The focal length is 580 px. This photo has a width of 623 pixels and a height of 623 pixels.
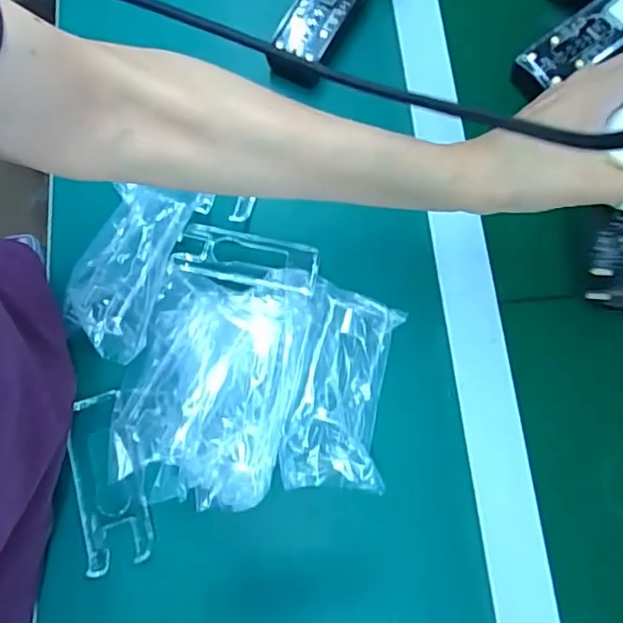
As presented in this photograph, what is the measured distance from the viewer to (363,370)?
0.437 meters

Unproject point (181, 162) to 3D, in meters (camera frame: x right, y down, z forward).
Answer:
(-0.068, -0.078, 0.294)

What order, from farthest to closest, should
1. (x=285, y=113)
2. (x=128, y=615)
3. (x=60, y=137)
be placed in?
(x=128, y=615)
(x=285, y=113)
(x=60, y=137)

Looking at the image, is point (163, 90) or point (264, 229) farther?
point (264, 229)

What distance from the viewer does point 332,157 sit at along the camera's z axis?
29.1 centimetres

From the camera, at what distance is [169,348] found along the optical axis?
422 mm

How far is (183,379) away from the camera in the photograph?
16.70 inches

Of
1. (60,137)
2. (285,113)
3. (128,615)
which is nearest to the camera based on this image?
(60,137)

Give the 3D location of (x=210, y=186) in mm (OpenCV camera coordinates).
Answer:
(-56, -69, 309)

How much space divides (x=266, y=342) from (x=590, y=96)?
0.261 m

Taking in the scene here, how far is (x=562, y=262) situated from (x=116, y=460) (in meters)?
0.343

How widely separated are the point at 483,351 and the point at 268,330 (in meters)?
0.155

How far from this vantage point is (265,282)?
41.9cm

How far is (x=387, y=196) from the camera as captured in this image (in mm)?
303

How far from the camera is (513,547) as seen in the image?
433 mm

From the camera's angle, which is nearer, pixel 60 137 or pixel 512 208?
pixel 60 137

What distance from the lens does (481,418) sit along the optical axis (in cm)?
43.3

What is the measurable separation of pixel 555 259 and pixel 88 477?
36.5cm

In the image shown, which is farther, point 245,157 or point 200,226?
point 200,226

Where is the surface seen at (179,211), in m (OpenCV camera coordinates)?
(-0.100, -0.077, 0.429)

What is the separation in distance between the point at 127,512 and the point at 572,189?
0.347 metres

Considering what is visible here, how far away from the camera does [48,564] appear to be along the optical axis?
1.333 feet

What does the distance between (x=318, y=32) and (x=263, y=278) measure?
0.681 feet
